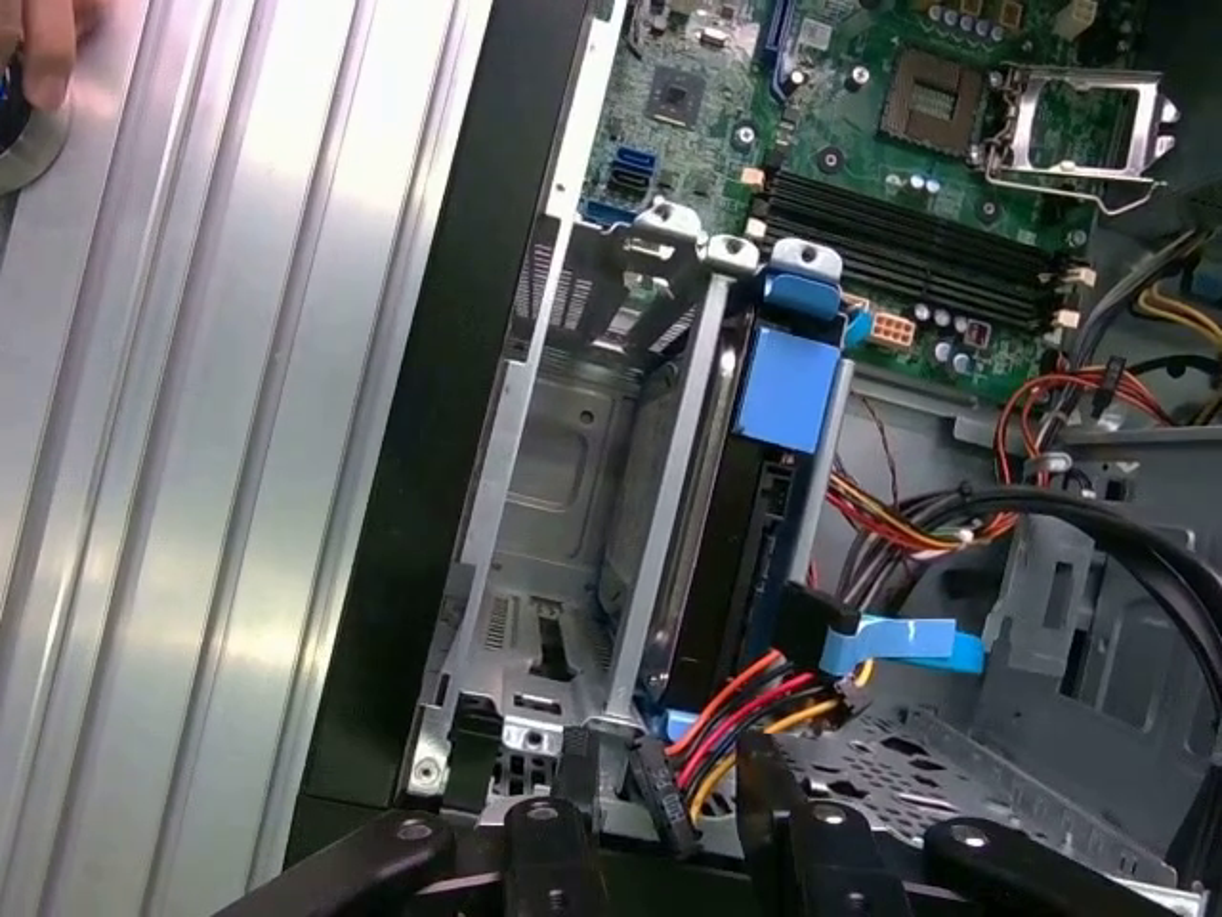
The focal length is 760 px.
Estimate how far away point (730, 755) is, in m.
0.164
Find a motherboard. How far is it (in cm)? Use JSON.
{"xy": [833, 123], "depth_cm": 32.5}
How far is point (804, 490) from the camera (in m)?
0.187
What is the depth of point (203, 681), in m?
0.317
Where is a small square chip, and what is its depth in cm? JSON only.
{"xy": [930, 109], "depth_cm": 32.9}
